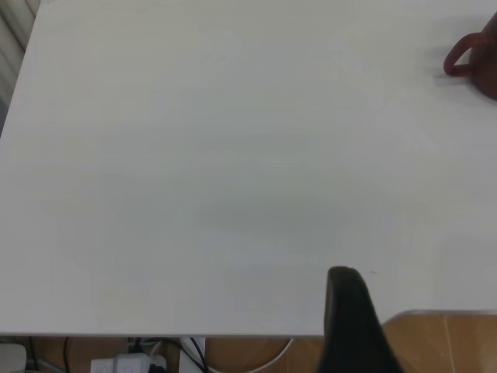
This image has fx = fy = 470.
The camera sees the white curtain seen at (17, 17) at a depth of 619 mm.
